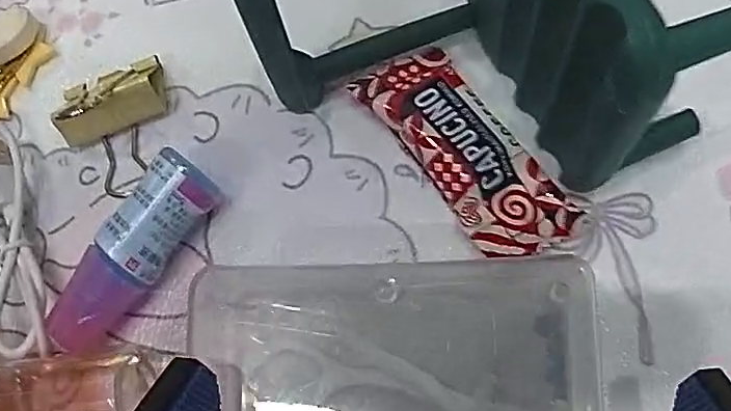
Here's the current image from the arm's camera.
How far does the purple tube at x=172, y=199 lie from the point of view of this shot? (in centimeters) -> 14.1 centimeters
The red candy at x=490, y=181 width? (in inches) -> 0.9 inches
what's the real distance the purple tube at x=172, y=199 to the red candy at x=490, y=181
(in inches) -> 3.0 inches
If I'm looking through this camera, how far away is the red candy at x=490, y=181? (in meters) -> 0.153 meters
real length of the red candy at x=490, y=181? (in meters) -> 0.062 meters
